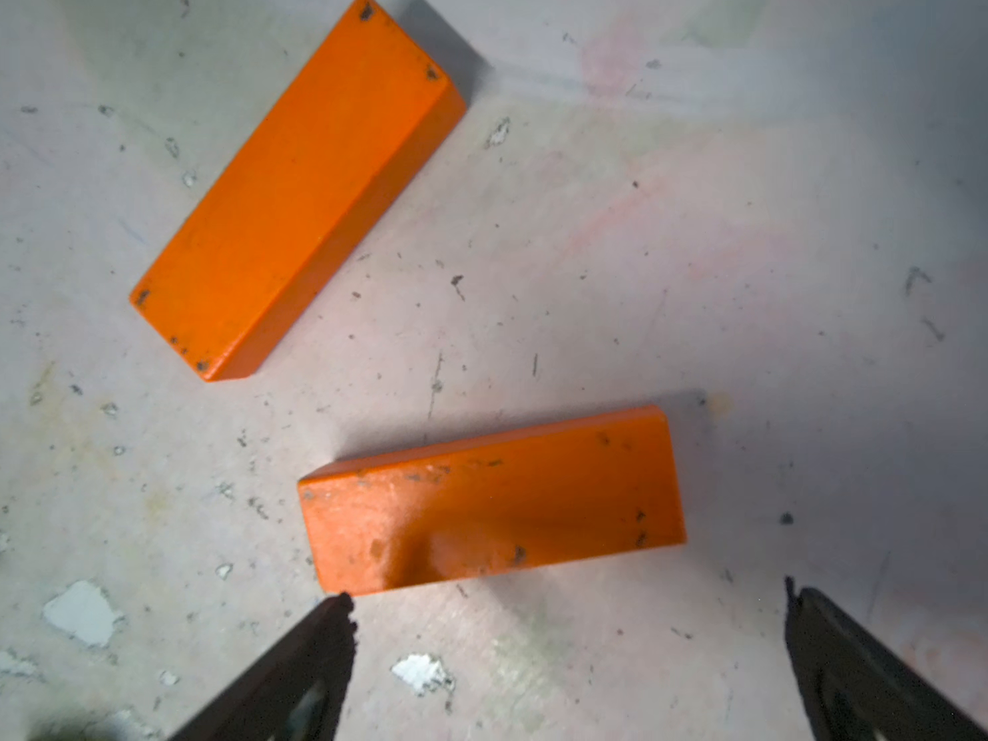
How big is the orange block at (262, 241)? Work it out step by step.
Physical size ≈ 9.0 cm
Edge pixels: (176, 350), (417, 47)
Apparent size = √((417 - 176)² + (350 - 47)²) = 387 px
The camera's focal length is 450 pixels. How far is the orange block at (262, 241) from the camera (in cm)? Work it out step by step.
Depth = focal length · physical size / apparent size = 450 · 9.0 / 387 = 10.5 cm
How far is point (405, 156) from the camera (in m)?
0.108
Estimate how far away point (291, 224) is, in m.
0.106
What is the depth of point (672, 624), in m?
0.119
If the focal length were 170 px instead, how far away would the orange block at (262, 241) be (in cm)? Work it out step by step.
Depth = focal length · physical size / apparent size = 170 · 9.0 / 387 = 4.0 cm
